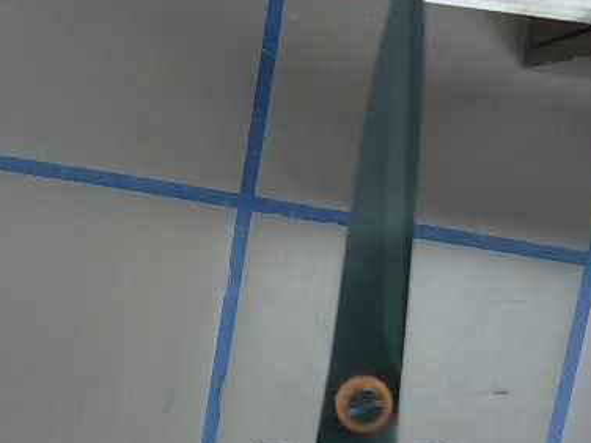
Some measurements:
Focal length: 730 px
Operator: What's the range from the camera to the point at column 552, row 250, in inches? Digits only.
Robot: 19
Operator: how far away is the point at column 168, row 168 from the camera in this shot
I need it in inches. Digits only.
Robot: 19
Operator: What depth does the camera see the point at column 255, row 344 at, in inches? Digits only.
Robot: 20
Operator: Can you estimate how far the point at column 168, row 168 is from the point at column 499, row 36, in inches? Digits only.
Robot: 9
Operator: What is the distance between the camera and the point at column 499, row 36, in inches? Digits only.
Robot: 19
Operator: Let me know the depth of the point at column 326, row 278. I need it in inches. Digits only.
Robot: 19
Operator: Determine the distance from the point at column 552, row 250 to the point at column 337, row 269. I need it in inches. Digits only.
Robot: 6
